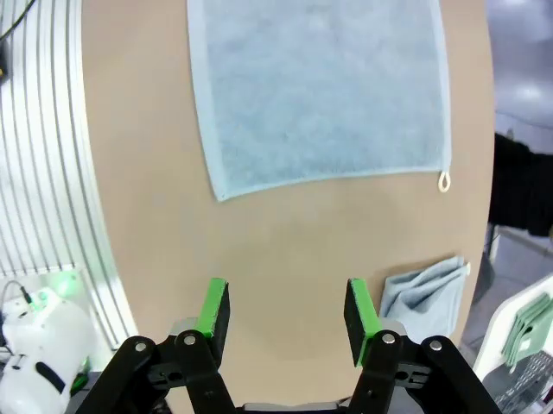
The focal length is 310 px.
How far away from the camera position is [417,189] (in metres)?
0.422

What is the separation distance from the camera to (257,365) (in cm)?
44.7

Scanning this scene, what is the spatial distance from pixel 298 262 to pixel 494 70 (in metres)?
1.836

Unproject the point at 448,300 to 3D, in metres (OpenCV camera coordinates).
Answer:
(0.297, 0.152, 0.477)

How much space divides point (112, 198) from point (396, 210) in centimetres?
37.2

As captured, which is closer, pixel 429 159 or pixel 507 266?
pixel 429 159

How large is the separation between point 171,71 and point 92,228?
309 millimetres

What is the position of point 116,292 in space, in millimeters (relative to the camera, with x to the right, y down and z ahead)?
(-294, 144, 503)

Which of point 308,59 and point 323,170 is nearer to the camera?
point 308,59

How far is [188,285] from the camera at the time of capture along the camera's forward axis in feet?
1.259

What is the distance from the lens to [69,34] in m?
0.364

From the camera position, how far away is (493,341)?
63.1 centimetres

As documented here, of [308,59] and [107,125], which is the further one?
[308,59]

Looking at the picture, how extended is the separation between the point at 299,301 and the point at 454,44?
1.476ft

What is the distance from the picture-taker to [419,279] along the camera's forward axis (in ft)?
1.471

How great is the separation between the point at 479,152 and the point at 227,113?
15.68 inches

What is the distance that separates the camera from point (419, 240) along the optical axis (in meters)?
0.449

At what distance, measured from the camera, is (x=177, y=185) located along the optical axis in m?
0.346

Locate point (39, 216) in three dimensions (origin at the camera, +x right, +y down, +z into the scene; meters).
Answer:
(-0.417, 0.006, 0.433)

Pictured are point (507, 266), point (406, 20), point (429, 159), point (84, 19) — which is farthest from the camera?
point (507, 266)

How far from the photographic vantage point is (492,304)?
1979mm

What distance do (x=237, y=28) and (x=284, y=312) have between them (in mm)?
374

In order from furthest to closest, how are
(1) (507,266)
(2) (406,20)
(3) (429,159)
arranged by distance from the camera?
(1) (507,266) > (3) (429,159) > (2) (406,20)
